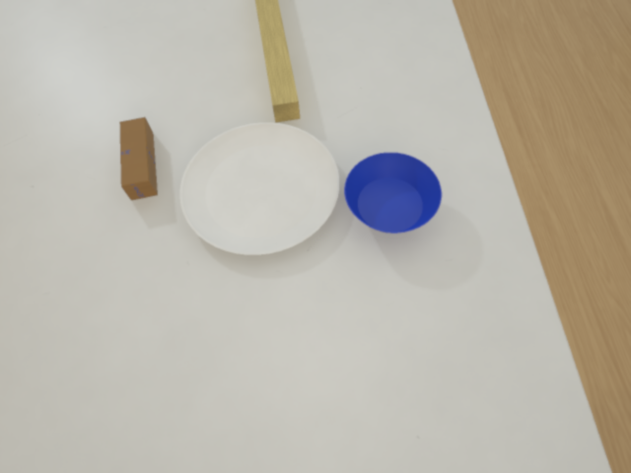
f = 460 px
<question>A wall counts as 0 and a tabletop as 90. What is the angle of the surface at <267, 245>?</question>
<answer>64°.</answer>
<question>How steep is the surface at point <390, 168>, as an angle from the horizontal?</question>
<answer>61°.</answer>
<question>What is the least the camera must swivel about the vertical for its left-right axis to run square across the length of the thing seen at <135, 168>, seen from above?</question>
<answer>8°.</answer>
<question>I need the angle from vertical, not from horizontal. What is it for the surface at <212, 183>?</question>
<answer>89°.</answer>
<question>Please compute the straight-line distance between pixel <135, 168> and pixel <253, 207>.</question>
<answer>0.11 metres.</answer>
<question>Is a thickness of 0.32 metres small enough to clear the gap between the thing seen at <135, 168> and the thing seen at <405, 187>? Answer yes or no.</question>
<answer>No.</answer>
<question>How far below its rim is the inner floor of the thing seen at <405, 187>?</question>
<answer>0.02 metres.</answer>
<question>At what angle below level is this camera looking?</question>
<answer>61°.</answer>
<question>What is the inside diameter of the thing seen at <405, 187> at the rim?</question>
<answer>0.08 metres.</answer>
